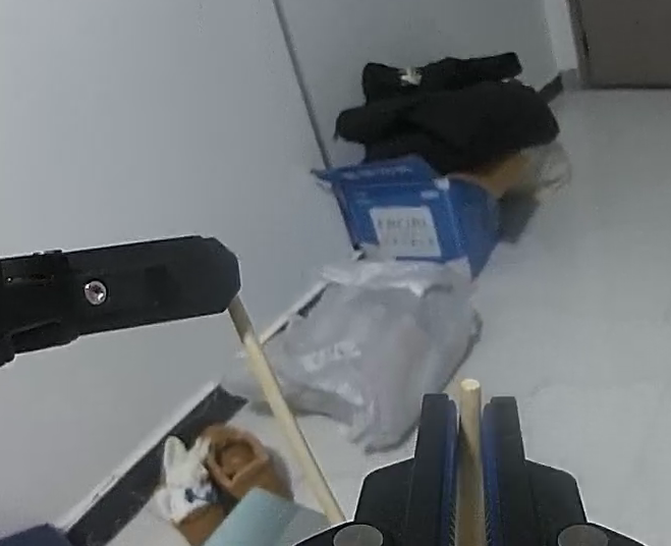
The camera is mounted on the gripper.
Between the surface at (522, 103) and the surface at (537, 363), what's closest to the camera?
the surface at (537, 363)
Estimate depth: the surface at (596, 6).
2118 millimetres
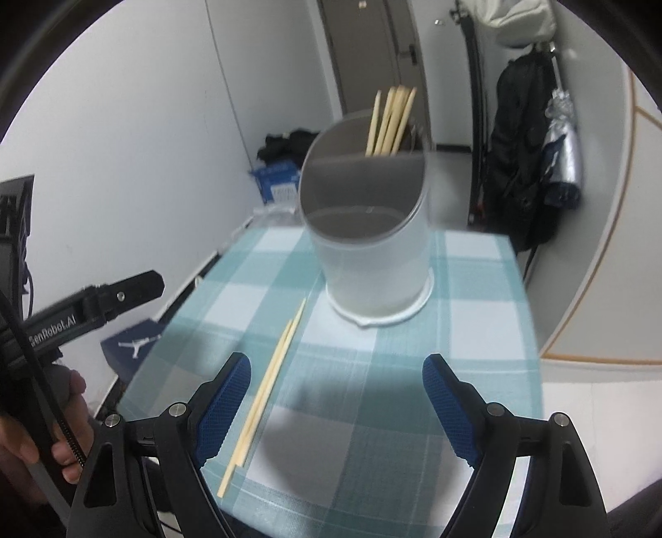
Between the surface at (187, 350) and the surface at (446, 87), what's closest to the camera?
the surface at (187, 350)
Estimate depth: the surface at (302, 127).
1644 millimetres
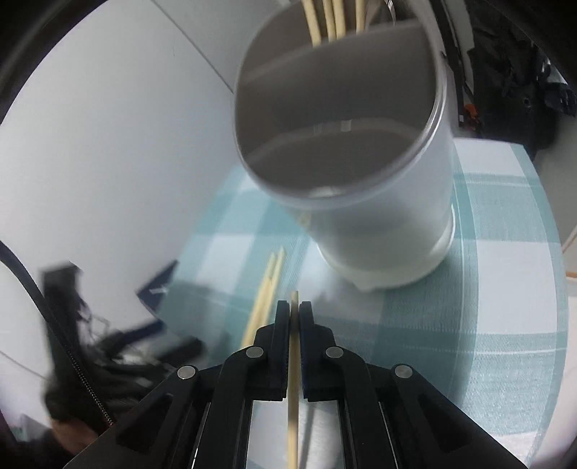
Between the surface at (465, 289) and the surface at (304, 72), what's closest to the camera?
the surface at (304, 72)
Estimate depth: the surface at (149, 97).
641 millimetres
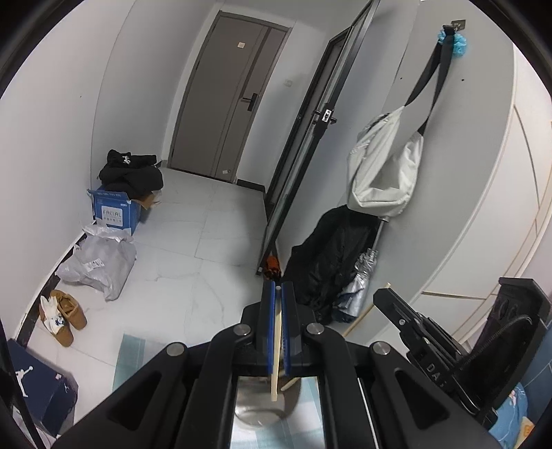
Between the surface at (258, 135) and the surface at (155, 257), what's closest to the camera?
the surface at (155, 257)
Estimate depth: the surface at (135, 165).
992 millimetres
